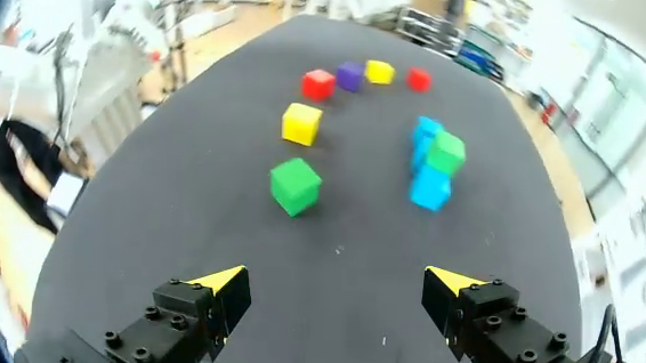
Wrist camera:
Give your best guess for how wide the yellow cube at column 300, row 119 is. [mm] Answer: Just about 38 mm.
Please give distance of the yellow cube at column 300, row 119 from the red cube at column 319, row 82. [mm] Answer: Straight line: 87 mm.
